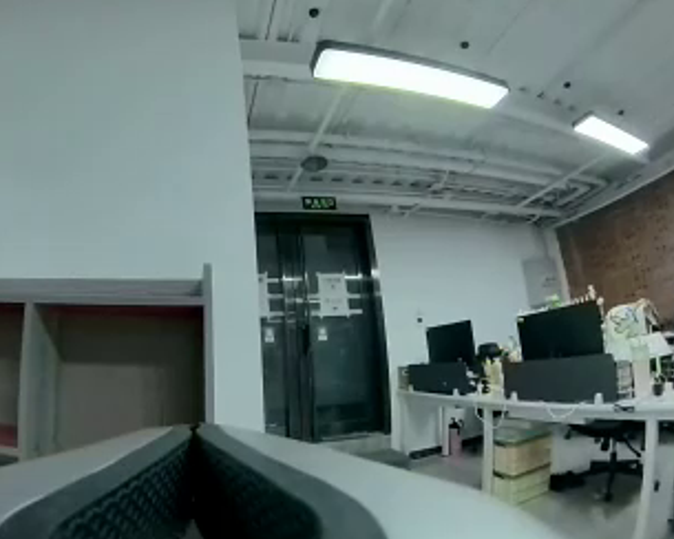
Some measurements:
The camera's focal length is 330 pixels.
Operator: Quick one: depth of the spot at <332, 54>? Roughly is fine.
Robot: About 1.4 metres.
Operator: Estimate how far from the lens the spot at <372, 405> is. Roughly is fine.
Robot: About 3.5 metres.
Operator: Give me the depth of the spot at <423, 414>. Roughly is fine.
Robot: About 3.6 metres.
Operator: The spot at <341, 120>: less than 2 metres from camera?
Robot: No.
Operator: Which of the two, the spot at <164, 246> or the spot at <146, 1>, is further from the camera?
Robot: The spot at <146, 1>.
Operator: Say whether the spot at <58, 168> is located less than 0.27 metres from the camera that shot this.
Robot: No.
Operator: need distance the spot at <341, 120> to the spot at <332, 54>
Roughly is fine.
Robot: About 1.2 metres.
